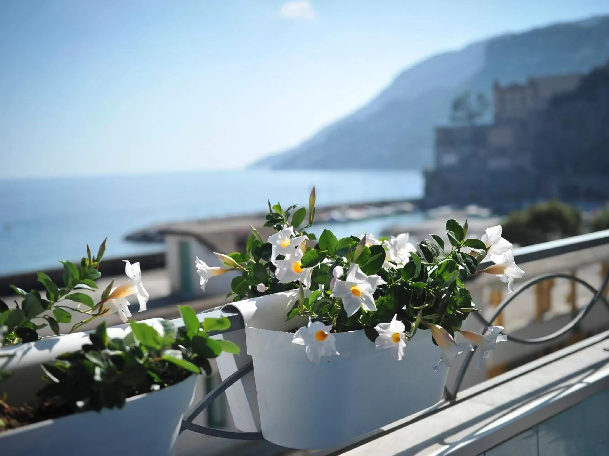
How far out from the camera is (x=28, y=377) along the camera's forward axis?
51 cm

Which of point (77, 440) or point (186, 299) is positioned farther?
point (186, 299)

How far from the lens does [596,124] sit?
5214 cm

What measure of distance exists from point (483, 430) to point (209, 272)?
661 millimetres

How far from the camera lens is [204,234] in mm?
14864

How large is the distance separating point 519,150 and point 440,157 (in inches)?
305

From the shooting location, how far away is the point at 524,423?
1157 millimetres

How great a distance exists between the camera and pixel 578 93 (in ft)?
171

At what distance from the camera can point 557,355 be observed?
1.60 meters

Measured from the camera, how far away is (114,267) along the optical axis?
1973cm

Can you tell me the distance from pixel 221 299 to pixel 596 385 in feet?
32.7

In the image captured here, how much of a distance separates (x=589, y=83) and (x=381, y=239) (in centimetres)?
5814

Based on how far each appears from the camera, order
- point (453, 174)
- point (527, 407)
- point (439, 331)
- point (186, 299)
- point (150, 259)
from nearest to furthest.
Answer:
point (439, 331) → point (527, 407) → point (186, 299) → point (150, 259) → point (453, 174)

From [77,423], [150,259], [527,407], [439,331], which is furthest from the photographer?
[150,259]

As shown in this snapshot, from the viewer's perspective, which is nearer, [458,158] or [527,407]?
[527,407]

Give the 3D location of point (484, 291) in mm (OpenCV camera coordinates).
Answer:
(2458, 874, 7725)

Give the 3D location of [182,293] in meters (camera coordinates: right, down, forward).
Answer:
(-3.42, 1.85, 15.67)

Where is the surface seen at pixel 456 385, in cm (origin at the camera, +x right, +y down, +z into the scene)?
(34, 36, 127)

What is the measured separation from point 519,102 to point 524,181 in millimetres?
7811

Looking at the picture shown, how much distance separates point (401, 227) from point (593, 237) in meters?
33.0

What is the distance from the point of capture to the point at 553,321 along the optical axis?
26.3ft

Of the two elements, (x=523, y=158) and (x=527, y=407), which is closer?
(x=527, y=407)

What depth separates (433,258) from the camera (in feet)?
2.52
